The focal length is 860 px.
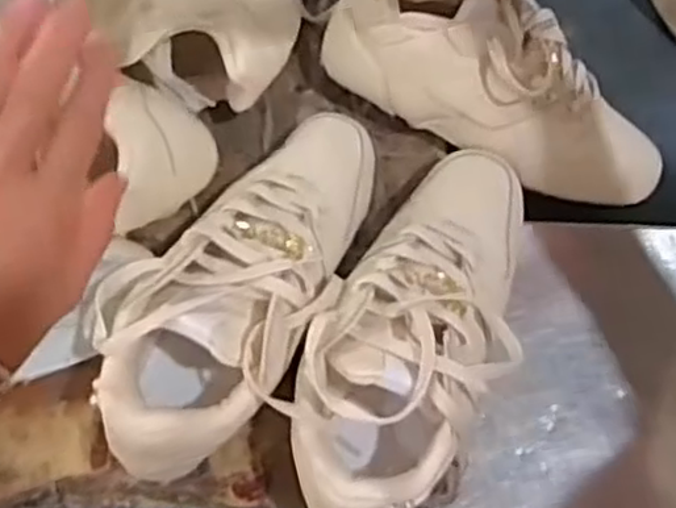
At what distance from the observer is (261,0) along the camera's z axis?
54.8cm

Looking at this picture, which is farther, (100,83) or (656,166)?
(656,166)

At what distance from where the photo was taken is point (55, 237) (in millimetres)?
331

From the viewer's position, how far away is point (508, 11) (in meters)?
0.582

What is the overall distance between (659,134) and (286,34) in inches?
14.30

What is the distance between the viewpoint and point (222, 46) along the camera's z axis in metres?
0.537

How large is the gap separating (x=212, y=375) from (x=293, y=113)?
0.201m

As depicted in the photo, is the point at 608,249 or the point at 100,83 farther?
the point at 608,249

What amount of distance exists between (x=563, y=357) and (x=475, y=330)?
4.26 inches

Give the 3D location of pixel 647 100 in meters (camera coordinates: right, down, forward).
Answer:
(0.274, -0.136, 0.746)

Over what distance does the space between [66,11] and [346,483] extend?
0.858ft

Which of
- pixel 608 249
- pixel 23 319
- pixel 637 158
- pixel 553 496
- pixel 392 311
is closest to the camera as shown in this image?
pixel 23 319

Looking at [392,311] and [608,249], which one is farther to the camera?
[608,249]

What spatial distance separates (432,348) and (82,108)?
0.217m

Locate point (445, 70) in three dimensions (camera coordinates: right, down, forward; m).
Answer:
(0.070, -0.119, 0.551)

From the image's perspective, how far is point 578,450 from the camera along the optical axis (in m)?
0.555

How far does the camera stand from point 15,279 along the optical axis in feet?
1.056

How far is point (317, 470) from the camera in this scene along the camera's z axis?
44.4 centimetres

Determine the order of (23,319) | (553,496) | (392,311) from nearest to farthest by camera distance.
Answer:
(23,319), (392,311), (553,496)

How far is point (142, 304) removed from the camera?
0.486m

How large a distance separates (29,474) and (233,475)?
122 mm

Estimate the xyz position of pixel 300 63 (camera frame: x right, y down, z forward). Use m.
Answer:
(-0.028, -0.141, 0.633)

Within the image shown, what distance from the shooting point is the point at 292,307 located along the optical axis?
1.556 feet
